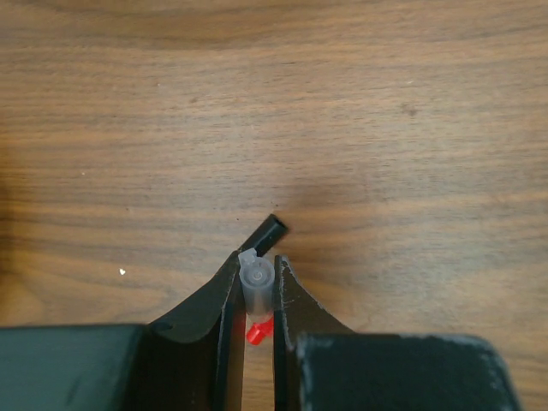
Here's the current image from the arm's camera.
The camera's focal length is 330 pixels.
Looking through the camera, the point at (494, 87) is about 6 inches away.
Of the pair the point at (89, 229) and the point at (480, 236), the one farther out is the point at (89, 229).
Between the point at (145, 220) and the point at (303, 317), the one more in the foreground is the point at (303, 317).
Measured from the camera, the point at (388, 297) is 7 inches away.
Seen from the camera, the point at (165, 142) lies at a depth of 7 inches.
